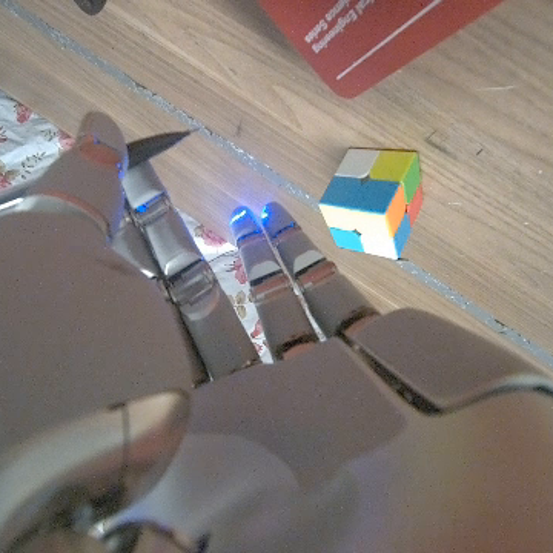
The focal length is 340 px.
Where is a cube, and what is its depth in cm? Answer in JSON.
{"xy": [372, 197], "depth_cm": 22.4}
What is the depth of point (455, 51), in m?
0.164
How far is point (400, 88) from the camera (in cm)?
19.4
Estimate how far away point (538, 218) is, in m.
0.214
